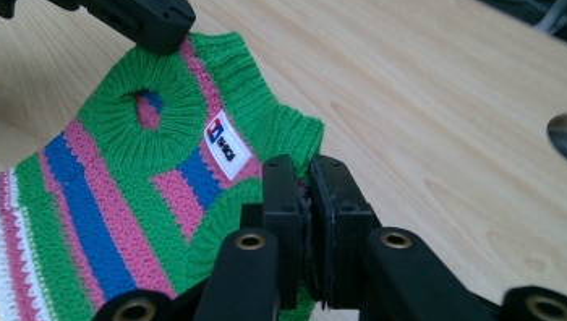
The range from the camera to the spot at (80, 33) is 10.4 in.
The camera's distance to the spot at (42, 245) comes out to 6.2 in.
In camera coordinates, the spot at (389, 8) has a depth of 11.5 in.
The distance from the camera to the spot at (120, 86) is 7.0 in.
Between the spot at (350, 231) and the spot at (480, 271), the one that lies farther from the camera is the spot at (480, 271).
Taking depth into account, the spot at (42, 245) and the spot at (389, 263) are 6.4 in apart.
Along the camera's viewing axis, the spot at (389, 263) is 2.5 in out.
The segment joining the spot at (350, 231) and the spot at (120, 86) has a length of 5.9 in.
